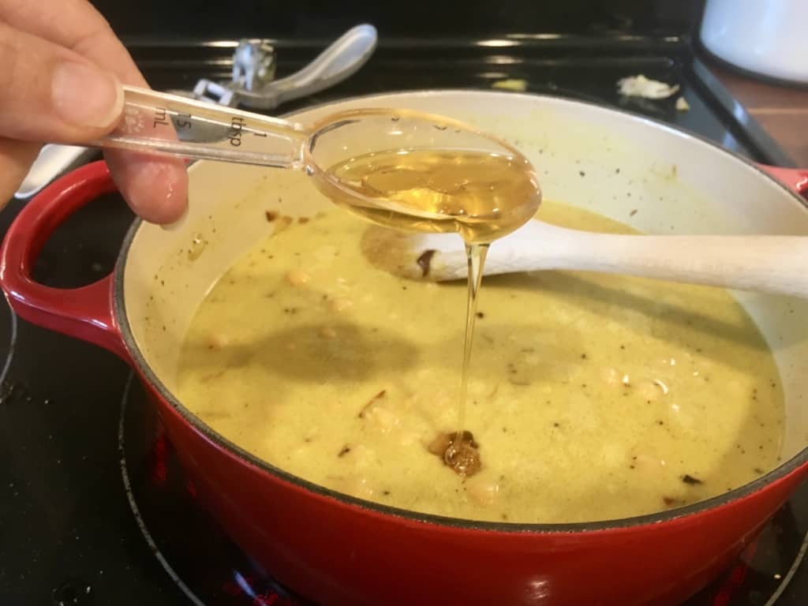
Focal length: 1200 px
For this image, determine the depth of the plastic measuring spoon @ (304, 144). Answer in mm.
about 340 mm
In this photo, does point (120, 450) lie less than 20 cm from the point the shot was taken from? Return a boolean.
false
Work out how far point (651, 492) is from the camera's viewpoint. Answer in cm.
about 35.4 cm
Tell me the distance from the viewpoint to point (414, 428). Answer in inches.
about 14.6 in
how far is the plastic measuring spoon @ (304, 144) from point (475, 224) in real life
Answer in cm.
about 5.3 cm
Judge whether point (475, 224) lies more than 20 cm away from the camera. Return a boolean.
true
